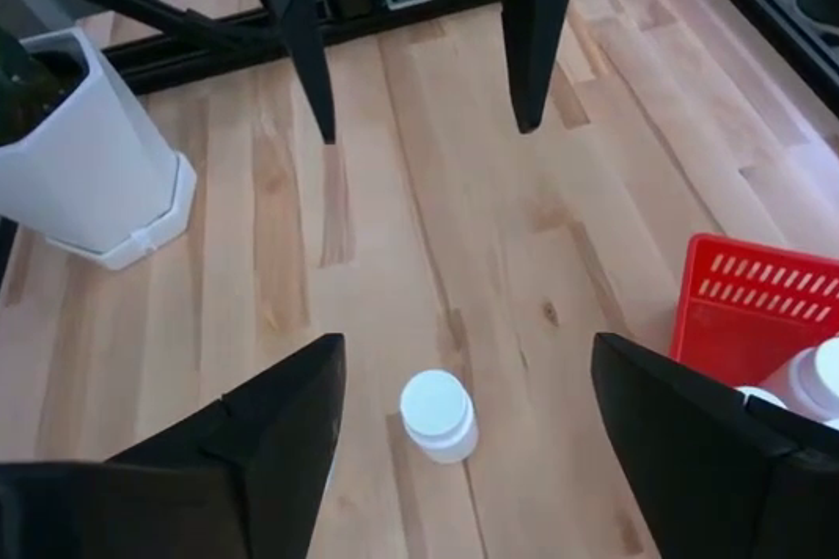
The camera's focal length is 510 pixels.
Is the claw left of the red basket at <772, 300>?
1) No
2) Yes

2

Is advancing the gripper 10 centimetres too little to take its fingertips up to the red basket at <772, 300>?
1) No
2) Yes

2

